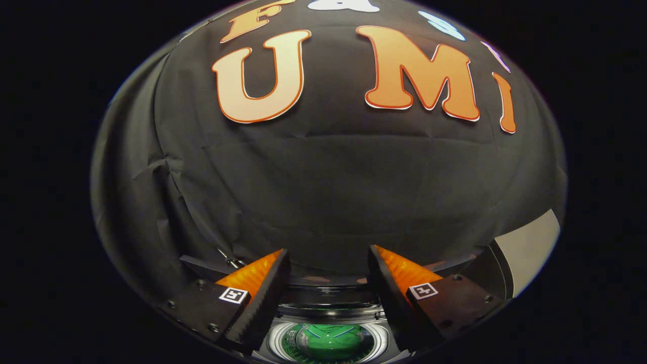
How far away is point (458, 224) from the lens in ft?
1.50

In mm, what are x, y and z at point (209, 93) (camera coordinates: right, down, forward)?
(-361, -316, 310)

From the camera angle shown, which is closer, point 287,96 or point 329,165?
point 287,96

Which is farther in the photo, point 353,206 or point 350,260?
point 350,260

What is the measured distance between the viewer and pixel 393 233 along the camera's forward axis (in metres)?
0.49

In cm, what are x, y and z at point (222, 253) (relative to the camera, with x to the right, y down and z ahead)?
(-47.8, 35.7, 55.1)

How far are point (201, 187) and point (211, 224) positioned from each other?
0.592 feet

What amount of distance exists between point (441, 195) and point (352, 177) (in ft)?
0.97

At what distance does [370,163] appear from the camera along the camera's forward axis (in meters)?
0.39

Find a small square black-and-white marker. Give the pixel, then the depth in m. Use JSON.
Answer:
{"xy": [423, 290], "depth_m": 0.059}

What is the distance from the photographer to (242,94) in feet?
1.04

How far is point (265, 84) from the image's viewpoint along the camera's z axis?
303mm

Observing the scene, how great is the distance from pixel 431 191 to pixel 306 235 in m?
0.44

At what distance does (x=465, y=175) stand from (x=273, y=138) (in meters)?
0.58

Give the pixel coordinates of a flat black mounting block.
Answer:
(202,308)

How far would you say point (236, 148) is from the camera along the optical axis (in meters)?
0.41

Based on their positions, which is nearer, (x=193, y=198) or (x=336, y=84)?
(x=336, y=84)

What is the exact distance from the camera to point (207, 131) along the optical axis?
378 millimetres

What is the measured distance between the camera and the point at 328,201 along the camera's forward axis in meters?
0.46
